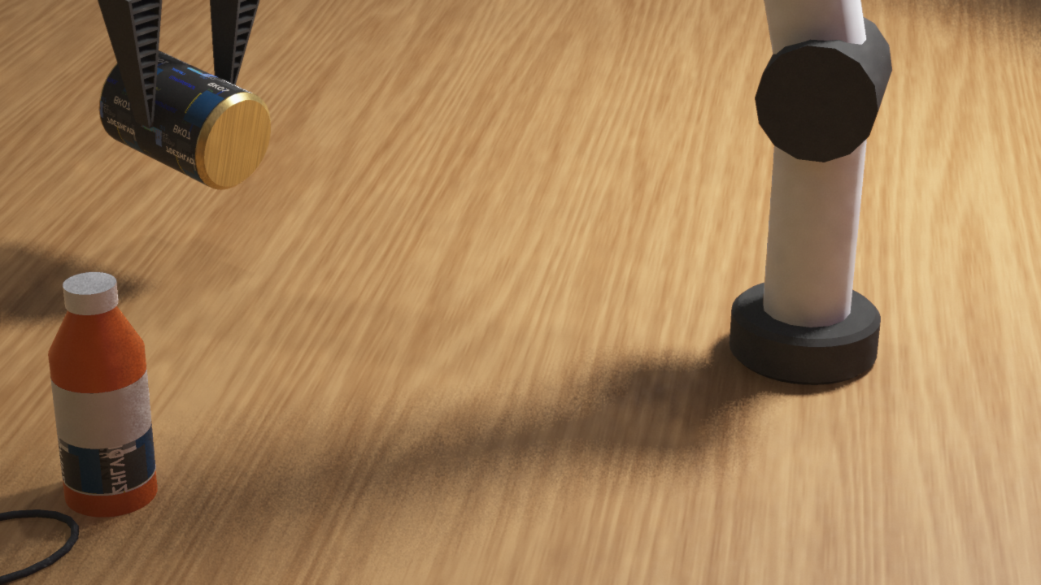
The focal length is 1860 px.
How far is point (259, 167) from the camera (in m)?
1.596
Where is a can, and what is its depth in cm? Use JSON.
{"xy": [192, 123], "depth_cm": 130.3}
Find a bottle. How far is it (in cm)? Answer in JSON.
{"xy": [102, 402], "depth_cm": 106.5}
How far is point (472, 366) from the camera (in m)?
1.272
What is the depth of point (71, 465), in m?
1.088
